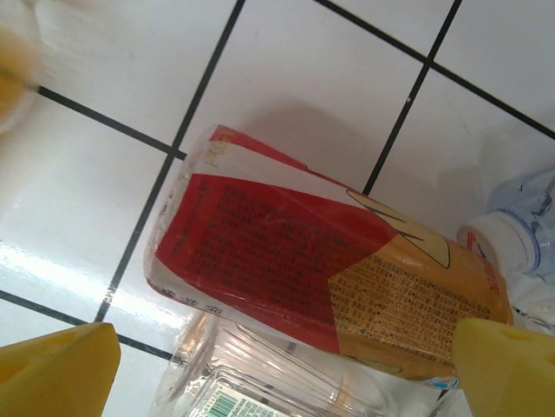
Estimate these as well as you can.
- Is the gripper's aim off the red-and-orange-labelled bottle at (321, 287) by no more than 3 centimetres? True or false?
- True
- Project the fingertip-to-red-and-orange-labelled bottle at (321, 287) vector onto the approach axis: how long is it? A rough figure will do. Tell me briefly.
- Close to 2 centimetres.
